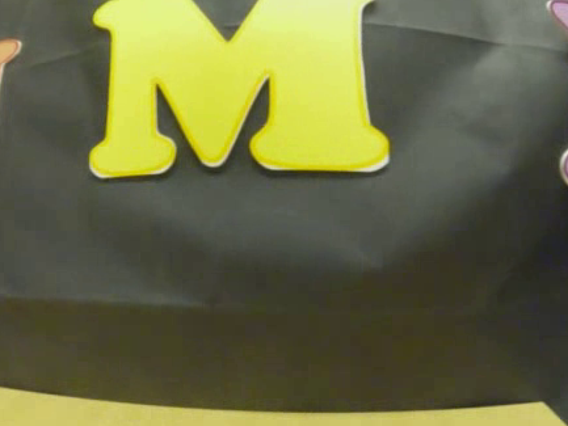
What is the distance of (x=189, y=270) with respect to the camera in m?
0.494

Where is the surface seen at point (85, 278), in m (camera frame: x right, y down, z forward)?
(-0.253, 0.086, 0.493)

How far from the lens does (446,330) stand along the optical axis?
49.4cm

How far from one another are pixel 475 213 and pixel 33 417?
649mm

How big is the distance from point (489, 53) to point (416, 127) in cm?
16.4

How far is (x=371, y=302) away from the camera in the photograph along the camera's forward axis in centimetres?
49.1

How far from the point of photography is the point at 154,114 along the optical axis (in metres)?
0.492

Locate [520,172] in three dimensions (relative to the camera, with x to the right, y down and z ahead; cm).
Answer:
(28.2, -7.3, 45.4)

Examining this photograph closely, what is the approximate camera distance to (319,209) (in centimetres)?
48.4

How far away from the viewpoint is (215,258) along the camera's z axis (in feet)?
1.611

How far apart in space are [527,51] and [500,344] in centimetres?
44.6

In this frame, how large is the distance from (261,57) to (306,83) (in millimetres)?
66

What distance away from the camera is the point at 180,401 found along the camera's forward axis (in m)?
0.519

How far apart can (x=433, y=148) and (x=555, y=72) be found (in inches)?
8.92

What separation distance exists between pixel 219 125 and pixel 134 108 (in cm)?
11.3

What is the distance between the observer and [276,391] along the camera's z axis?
517mm

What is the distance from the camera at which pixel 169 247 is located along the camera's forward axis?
49.3 centimetres

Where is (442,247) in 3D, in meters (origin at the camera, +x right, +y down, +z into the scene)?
(0.187, 0.038, 0.474)
